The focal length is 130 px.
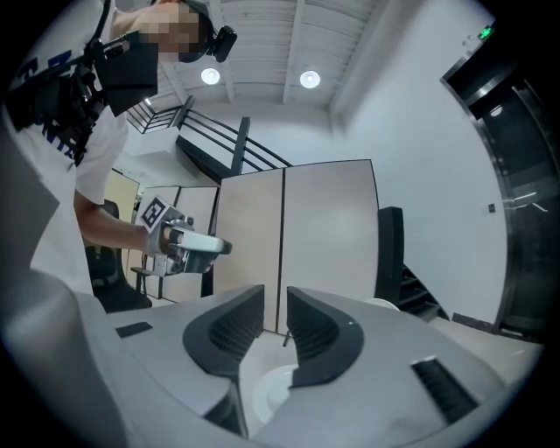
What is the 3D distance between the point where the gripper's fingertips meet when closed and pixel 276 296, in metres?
1.31

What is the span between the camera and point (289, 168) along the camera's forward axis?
1.36 metres

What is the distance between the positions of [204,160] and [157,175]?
4.130 ft

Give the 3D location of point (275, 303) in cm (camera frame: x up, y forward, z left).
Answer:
(-81.9, 121.6, 0.3)

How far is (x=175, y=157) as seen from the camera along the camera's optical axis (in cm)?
204.7

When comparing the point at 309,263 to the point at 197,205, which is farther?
the point at 197,205

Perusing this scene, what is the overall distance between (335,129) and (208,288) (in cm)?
532.5

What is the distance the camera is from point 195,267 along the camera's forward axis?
24.8 cm

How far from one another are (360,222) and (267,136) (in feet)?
12.27

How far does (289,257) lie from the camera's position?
1.23 meters

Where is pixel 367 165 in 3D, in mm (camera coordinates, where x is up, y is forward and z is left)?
(543, 1056, -876)

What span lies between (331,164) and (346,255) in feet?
2.88

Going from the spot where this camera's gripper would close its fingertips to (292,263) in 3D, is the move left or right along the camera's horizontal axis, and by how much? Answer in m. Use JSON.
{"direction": "right", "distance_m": 0.169}

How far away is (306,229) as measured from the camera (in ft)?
3.95

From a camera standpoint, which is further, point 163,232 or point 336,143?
point 336,143

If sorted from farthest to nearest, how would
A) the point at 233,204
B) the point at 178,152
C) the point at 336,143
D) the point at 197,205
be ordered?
the point at 336,143 > the point at 178,152 > the point at 197,205 > the point at 233,204

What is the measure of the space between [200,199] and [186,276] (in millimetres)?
1141

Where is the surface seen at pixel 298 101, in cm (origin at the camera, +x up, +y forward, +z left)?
(432.0, 366.5, -82.9)

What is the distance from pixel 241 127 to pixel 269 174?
1442 mm

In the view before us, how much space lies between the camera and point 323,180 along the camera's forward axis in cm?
120.3

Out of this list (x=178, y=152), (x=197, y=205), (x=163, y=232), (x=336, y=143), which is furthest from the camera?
(x=336, y=143)

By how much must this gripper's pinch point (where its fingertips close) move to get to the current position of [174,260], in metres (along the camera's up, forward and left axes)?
(-0.019, 0.104, 0.185)

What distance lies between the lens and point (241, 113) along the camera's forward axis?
3593 mm

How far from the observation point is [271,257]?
1297mm

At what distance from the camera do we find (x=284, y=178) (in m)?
1.36

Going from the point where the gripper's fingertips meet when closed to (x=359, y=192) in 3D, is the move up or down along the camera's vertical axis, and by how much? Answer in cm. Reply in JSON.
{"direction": "up", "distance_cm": 32.1}

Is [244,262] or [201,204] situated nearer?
[244,262]
